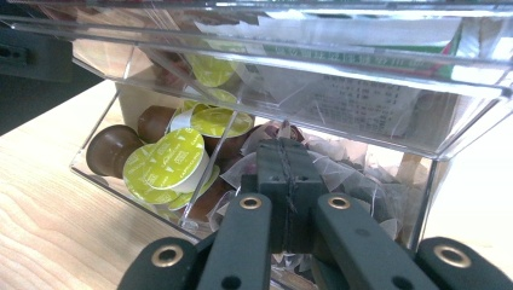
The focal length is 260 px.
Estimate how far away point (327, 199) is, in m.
0.073
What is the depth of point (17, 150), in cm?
39.2
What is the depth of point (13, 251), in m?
0.258
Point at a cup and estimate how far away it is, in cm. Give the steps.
Pixel: (114, 141)
Opposite edges: (97, 173), (127, 126)
Apparent span = √((127 − 97)² + (173 − 126)²) = 56 px
True span ≈ 4.9 cm
Depth = focal length × true span / apparent span = 260 × 4.9 / 56 = 22.8 cm
